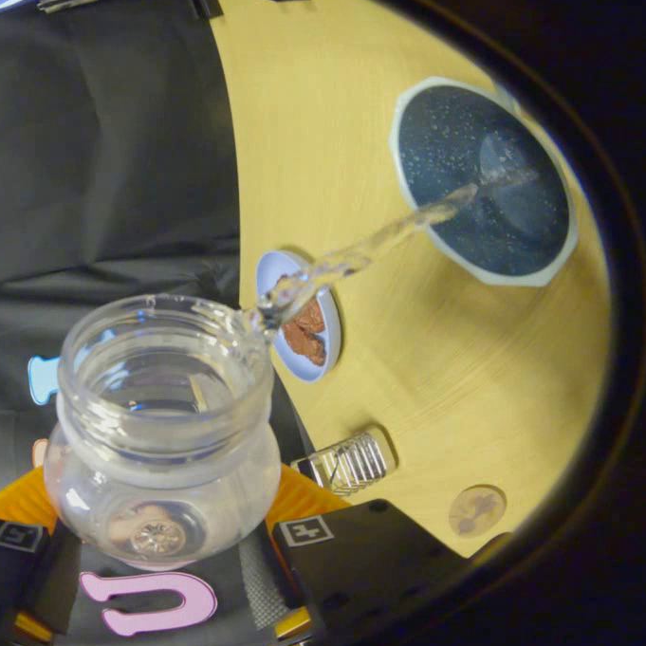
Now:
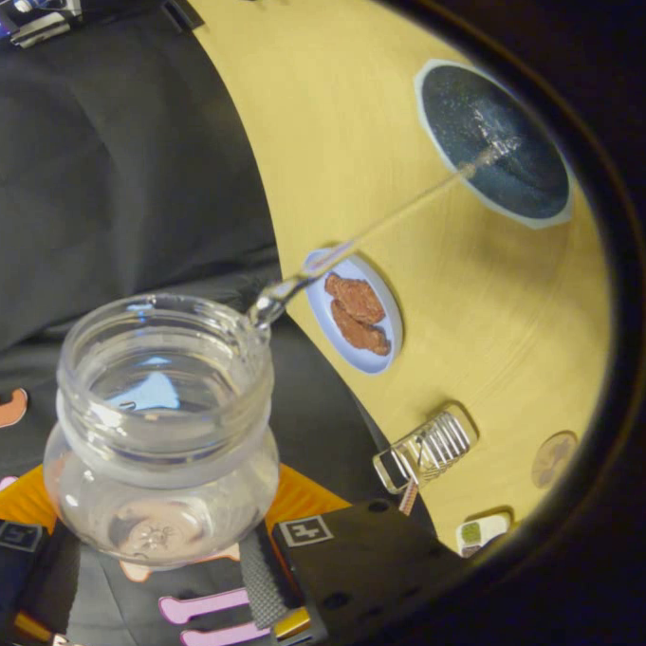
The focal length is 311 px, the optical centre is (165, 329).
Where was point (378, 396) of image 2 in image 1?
[309, 403]
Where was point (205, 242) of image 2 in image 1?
[174, 223]
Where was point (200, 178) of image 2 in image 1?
[184, 160]
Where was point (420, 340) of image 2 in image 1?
[356, 359]
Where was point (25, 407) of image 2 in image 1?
out of view
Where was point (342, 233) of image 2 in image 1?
[302, 241]
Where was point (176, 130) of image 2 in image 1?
[172, 110]
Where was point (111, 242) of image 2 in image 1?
[81, 209]
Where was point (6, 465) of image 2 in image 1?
out of view
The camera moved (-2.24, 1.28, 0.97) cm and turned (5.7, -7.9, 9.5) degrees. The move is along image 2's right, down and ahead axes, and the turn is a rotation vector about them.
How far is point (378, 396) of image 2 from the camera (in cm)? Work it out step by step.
Match in image 1: (309, 403)
Lens distortion: too large to triangulate
Depth: about 43.0 cm
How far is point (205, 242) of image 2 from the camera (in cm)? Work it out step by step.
Match in image 1: (174, 223)
Lens distortion: too large to triangulate
Depth: about 88.3 cm
